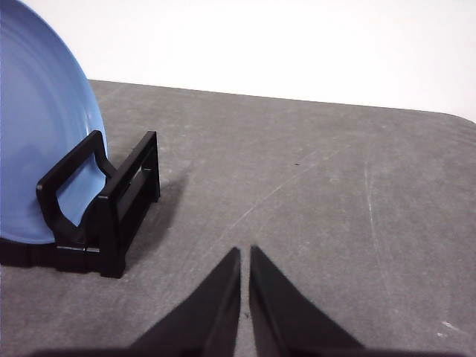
> If the blue plate @ x=50, y=111 were pushed sideways toward the image's middle, would it go right or left?
right
> If this image were displayed mirrored, would the part of the blue plate @ x=50, y=111 show up on the right or left half?
right
